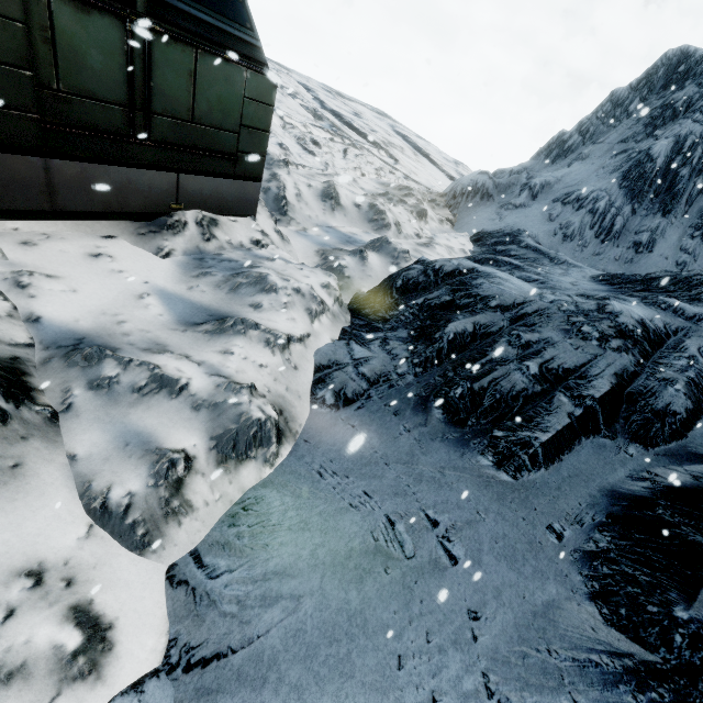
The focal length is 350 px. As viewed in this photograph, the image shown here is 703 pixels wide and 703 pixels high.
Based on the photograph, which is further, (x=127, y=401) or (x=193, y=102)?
(x=193, y=102)

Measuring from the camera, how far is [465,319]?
5980 mm

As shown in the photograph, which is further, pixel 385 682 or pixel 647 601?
pixel 647 601

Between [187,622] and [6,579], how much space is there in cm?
124

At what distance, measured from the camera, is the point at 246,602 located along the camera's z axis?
286 centimetres

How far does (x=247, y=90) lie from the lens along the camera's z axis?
6078mm

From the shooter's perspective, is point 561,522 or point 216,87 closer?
point 561,522

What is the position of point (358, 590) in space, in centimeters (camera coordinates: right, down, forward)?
(6, 207, 304)

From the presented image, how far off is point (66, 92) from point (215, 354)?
12.5ft

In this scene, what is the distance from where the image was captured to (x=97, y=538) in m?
2.83

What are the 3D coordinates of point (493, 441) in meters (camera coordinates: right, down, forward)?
(1.78, 1.12, 4.41)

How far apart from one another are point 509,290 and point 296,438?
4.94 m

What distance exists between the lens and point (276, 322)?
507cm

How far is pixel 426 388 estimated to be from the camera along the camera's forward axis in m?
5.01

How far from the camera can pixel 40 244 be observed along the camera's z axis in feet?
15.9

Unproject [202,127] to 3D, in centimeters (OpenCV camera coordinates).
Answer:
(-248, -373, 586)

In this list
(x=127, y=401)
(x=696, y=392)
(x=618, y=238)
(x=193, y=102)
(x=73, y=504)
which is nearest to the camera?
(x=73, y=504)

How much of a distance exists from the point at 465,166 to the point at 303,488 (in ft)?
158

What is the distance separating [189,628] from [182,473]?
1166mm

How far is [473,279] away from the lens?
7.10 metres

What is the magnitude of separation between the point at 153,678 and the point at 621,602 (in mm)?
3824

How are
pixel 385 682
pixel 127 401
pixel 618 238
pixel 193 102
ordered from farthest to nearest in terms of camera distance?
pixel 618 238, pixel 193 102, pixel 127 401, pixel 385 682

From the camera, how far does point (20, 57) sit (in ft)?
13.1
